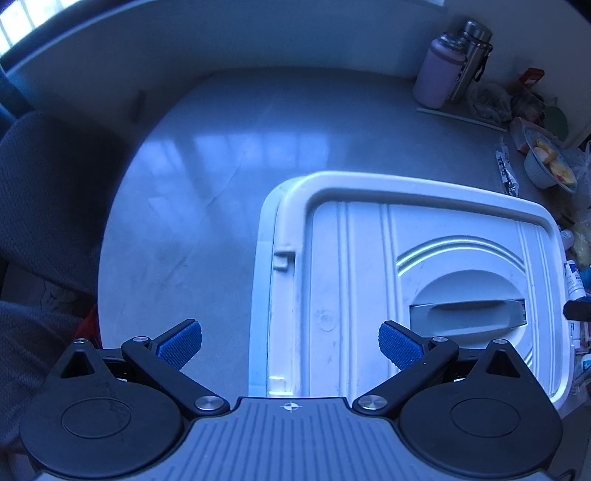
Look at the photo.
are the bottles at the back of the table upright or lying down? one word Upright
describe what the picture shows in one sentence A black two-fingered gripper with blue pads is over a table holding a large white plastic piece with a recessed handle, with bottles, a bowl and other clutter along the right side and a dark chair on the left.
Find the distance between pixel <385, 43> and the camera. The depth is 18.4 inches.
What's the z-distance of the recessed grey handle @ <467, 313> from the camera? 7.1 inches, roughly.
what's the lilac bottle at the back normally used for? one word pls Drinking
which one closer to camera, pixel <347, 426> or pixel <430, 48>? I'd say pixel <347, 426>.
From where the camera sits, does pixel <372, 46> lie nearer than pixel <350, 327>? Write 1 for yes and 0 for no. 0
